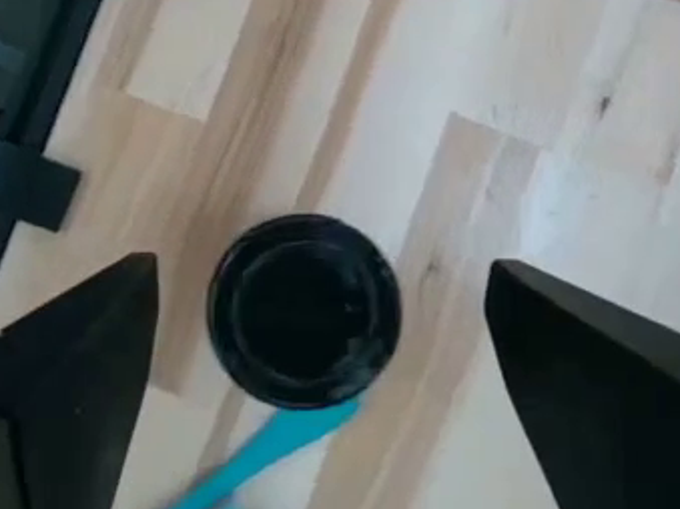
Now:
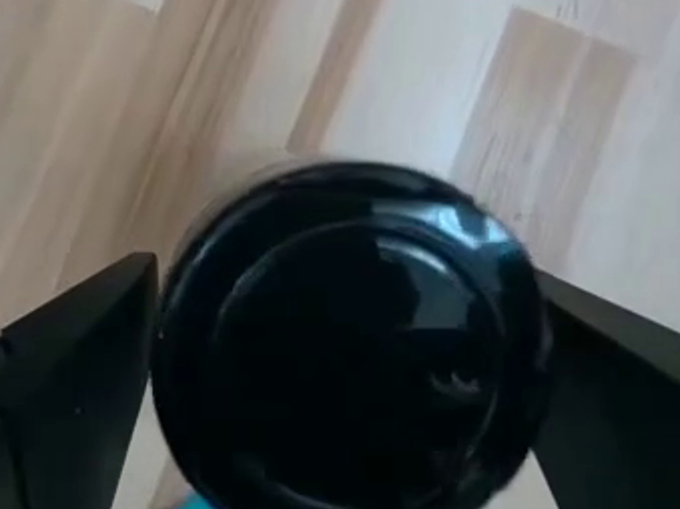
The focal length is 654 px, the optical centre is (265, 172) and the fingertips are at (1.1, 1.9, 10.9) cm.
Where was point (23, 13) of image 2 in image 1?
[115, 123]
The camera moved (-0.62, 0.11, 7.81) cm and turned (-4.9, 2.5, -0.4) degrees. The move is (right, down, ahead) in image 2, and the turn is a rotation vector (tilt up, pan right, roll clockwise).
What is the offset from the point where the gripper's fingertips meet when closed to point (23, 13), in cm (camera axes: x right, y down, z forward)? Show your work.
In image 1: (115, 123)
Lens distortion: small
With the camera's turn undone = (115, 123) rotated by (4.9, -2.5, 0.4) degrees = (83, 64)
Disparity in x = 83 − 23 = 60 px
Pixels from centre = 83 − 265 = -182 px
Depth = (focal length × move right − pixels from centre × move ahead) ÷ disparity = (654 × (-0.62) − (-182) × 7.81) ÷ 60 = (-405.48 − (-1421.42)) ÷ 60 = 1015.94 ÷ 60 = 16.9 cm
Right of the camera = (x − centre x) × depth ÷ focal length = (23 − 265) × 16.9 ÷ 654 = -6.3 cm
Down from the camera = (y − centre y) × depth ÷ focal length = (13 − 172) × 16.9 ÷ 654 = -4.1 cm
From the fingertips = (right, down, depth) − fingertips = (-6.3, -4.1, 16.9) − (1.1, 1.9, 10.9) = (-7.4, -6.0, 6.0) cm
Between the fingers? no
